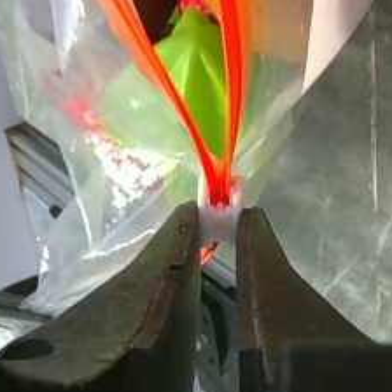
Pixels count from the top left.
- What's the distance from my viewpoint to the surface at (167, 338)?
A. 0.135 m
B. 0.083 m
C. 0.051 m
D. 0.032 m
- B. 0.083 m
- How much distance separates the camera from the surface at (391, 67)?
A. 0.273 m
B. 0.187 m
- A. 0.273 m
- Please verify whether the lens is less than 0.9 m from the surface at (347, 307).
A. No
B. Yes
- B. Yes
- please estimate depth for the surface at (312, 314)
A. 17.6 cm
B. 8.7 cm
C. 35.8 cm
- B. 8.7 cm
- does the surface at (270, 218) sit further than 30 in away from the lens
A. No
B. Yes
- A. No
